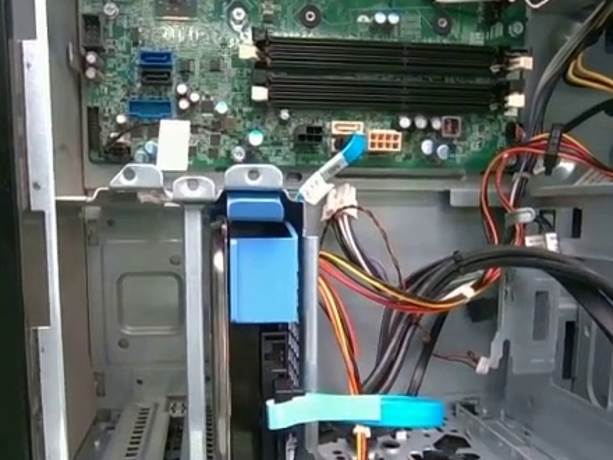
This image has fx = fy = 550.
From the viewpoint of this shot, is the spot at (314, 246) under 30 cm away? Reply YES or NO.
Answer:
YES
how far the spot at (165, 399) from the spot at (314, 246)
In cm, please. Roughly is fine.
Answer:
They're about 18 cm apart.
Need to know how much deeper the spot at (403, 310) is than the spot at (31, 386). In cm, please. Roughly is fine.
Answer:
Looks like 13 cm.
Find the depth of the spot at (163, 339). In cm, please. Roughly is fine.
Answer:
Approximately 32 cm.
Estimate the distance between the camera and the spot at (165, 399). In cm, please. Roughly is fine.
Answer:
Its depth is about 31 cm.
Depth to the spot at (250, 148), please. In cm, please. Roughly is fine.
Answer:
Around 31 cm.
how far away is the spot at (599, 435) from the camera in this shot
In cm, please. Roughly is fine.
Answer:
26 cm.
